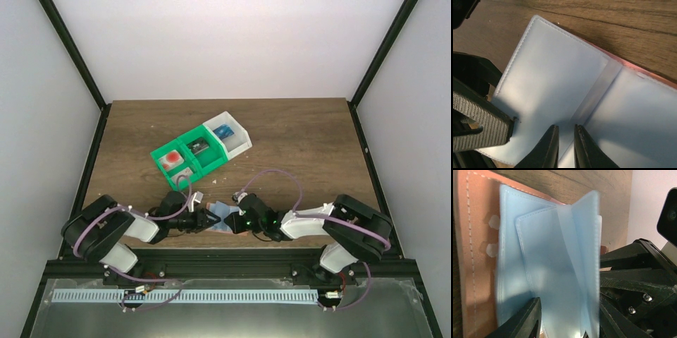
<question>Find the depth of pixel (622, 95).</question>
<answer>roughly 8.2 cm</answer>
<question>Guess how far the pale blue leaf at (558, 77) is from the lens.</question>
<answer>roughly 8.5 cm</answer>
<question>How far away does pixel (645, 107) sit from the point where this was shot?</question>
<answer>roughly 7.5 cm</answer>
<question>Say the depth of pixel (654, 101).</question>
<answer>roughly 7.4 cm</answer>
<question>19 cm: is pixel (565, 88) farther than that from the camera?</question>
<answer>no</answer>
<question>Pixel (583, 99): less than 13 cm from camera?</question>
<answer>yes</answer>
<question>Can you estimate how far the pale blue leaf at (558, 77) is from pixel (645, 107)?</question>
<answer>roughly 5.2 cm</answer>
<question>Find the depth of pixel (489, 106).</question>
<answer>roughly 7.8 cm</answer>
